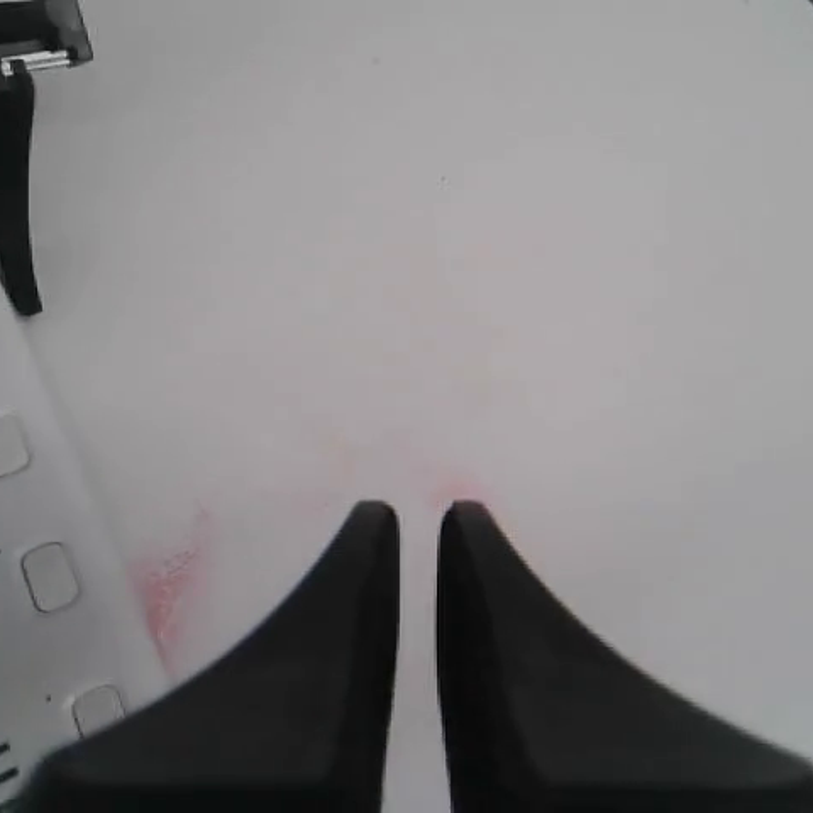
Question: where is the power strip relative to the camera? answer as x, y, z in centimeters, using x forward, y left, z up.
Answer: (22.0, 10.4, -7.1)

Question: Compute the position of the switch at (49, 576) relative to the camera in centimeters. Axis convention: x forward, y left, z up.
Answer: (22.9, 9.8, -5.6)

